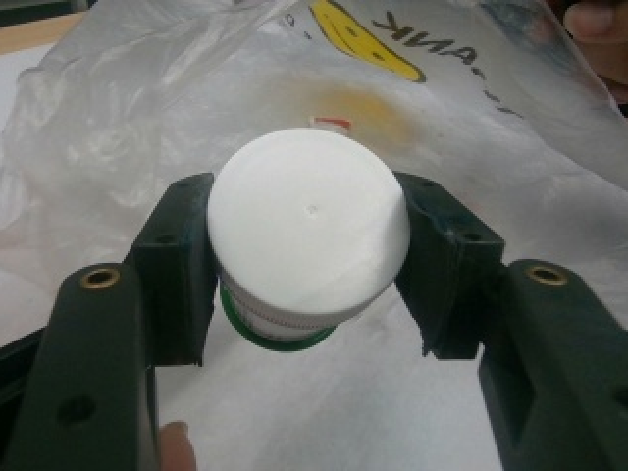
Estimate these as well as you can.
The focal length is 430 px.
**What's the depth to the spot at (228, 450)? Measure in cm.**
17.1 centimetres.

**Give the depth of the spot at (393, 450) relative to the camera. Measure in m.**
0.185 metres.

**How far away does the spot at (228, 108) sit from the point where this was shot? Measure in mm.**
336 millimetres.

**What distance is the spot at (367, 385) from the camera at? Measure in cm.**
20.3 centimetres.

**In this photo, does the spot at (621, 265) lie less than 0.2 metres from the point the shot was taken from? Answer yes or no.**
No.

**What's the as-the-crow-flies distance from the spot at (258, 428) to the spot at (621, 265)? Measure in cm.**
26.2 centimetres.

